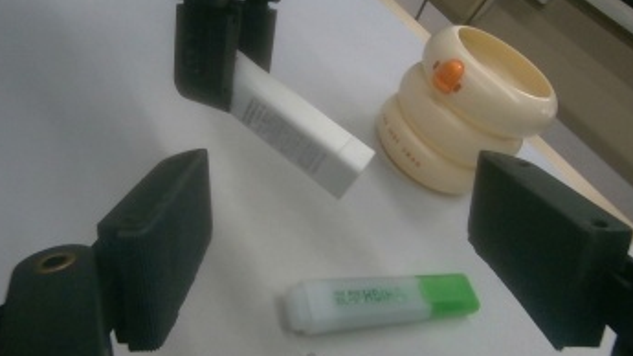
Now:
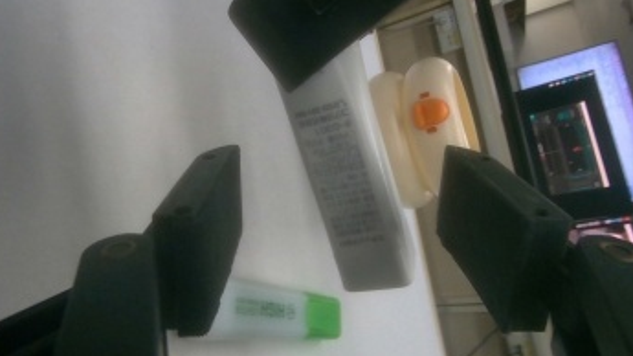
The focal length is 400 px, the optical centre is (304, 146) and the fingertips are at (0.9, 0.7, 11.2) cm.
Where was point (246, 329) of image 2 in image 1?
[355, 315]
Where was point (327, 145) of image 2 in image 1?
[266, 125]
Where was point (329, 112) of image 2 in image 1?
[252, 108]
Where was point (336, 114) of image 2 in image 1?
[256, 107]
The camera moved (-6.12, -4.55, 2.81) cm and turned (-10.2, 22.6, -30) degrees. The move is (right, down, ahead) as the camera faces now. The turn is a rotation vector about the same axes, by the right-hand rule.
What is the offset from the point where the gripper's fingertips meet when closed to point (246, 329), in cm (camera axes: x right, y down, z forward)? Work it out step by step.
In image 1: (355, 315)
Lens distortion: small
Corrected for the turn = (355, 315) rotated by (10.2, -22.6, 30) degrees = (127, 208)
Parallax in y = 208 - 329 = -121 px
Pixels from centre = 208 - 146 = 62 px
Depth = (focal length · move down - pixels from centre · move ahead) / parallax = (400 · (-4.55) - 62 · 2.81) / (-121) = (-1820 - 174.22) / (-121) = -1994.22 / (-121) = 16.5 cm
Right of the camera = (x - centre x) · depth / focal length = (246 - 304) · 16.5 / 400 = -2.4 cm
Down from the camera = (y - centre y) · depth / focal length = (329 - 146) · 16.5 / 400 = 7.5 cm
From the fingertips = (right, down, depth) - fingertips = (-2.4, 7.5, 16.5) - (0.9, 0.7, 11.2) = (-3.3, 6.8, 5.3) cm
Would the fingertips close on that exact spot? no
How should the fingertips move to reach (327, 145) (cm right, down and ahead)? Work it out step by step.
In image 1: (266, 125)
Lens distortion: small
Corrected for the turn = (266, 125) rotated by (10.2, -22.6, 30) degrees = (134, -16)
Parallax in x = 134 - 327 = -193 px
Pixels from centre = 134 - 304 = -170 px
Depth = (focal length · move right - pixels from centre · move ahead) / parallax = (400 · (-6.12) - (-170) · 2.81) / (-193) = (-2448 - (-477.7)) / (-193) = -1970.3 / (-193) = 10.2 cm
Right of the camera = (x - centre x) · depth / focal length = (327 - 304) · 10.2 / 400 = 0.6 cm
Down from the camera = (y - centre y) · depth / focal length = (145 - 146) · 10.2 / 400 = 0.0 cm
From the fingertips = (right, down, depth) - fingertips = (0.6, 0.0, 10.2) - (0.9, 0.7, 11.2) = (-0.3, -0.7, -1.0) cm
Would the fingertips close on that exact spot? yes
